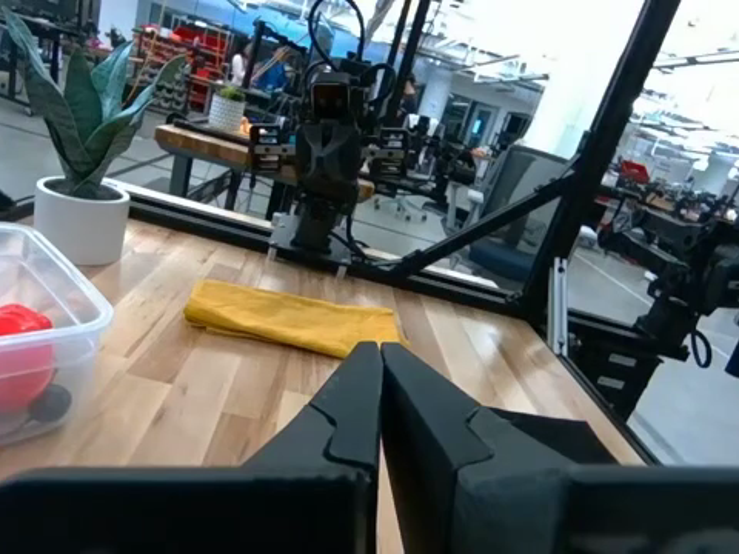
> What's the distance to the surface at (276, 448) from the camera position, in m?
Approximately 0.060 metres.
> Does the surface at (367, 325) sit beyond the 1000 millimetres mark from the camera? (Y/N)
N
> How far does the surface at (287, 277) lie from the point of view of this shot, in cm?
I'd estimate 69.1 centimetres.
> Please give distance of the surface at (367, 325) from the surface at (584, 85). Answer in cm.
That's roughly 419.0 centimetres.
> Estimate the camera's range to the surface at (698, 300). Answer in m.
0.829 metres or so.
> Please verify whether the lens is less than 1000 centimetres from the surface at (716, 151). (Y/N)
Y
